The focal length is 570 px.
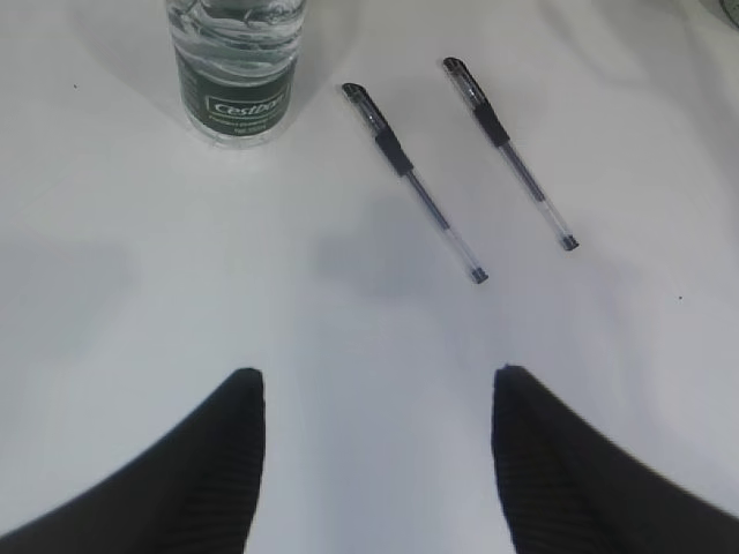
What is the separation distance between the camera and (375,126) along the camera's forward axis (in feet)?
1.168

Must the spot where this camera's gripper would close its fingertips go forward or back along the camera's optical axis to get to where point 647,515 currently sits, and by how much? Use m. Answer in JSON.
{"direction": "back", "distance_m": 0.052}

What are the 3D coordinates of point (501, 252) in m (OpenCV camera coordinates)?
(0.083, -0.004, 0.360)

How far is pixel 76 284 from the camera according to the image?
30.2cm

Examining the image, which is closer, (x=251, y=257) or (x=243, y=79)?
(x=243, y=79)

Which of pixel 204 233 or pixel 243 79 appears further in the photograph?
pixel 204 233

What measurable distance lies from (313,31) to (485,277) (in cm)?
19.1

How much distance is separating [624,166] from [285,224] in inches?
9.33

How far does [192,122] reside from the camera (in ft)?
1.059

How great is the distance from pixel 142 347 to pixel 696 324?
0.345 m

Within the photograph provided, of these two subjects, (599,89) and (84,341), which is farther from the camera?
(599,89)

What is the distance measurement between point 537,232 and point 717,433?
17.1 centimetres

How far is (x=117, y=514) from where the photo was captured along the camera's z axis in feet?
0.228

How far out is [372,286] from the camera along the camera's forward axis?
0.337 metres

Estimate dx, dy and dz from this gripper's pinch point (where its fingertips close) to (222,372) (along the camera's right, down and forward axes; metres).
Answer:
(-0.082, 0.030, 0.187)

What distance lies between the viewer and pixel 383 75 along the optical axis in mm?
370

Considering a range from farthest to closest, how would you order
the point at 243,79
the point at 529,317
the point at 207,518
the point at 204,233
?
1. the point at 529,317
2. the point at 204,233
3. the point at 243,79
4. the point at 207,518

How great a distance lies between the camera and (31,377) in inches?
11.32

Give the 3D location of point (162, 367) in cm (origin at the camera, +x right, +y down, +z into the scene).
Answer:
(-11.0, 5.8, 30.2)

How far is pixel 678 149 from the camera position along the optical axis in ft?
1.337

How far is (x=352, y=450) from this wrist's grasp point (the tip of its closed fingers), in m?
0.207

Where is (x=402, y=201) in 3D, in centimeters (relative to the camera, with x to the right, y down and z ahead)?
(2.0, -3.6, 35.3)

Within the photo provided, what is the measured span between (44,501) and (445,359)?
0.218m

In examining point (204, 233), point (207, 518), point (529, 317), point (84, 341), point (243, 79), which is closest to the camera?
point (207, 518)

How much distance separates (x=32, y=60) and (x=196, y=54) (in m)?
0.137

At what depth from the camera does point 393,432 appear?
320 mm

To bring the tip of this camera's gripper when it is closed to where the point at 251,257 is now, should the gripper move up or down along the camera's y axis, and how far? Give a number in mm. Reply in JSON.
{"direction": "up", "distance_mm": 32}
